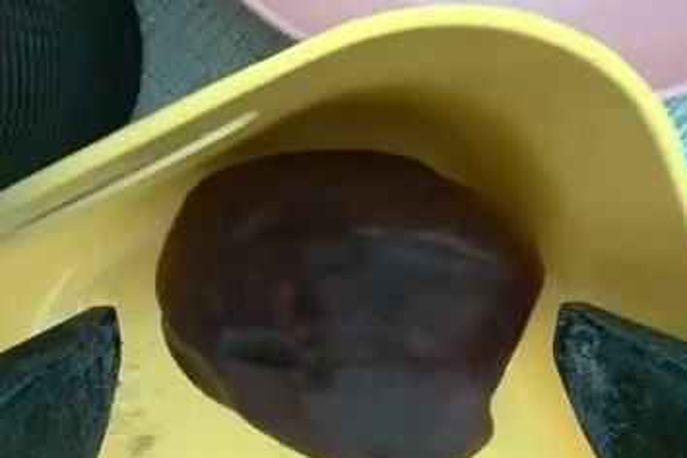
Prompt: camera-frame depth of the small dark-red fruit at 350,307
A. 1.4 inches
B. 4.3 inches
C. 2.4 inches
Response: B.

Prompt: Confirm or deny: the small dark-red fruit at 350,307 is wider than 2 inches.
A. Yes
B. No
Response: A.

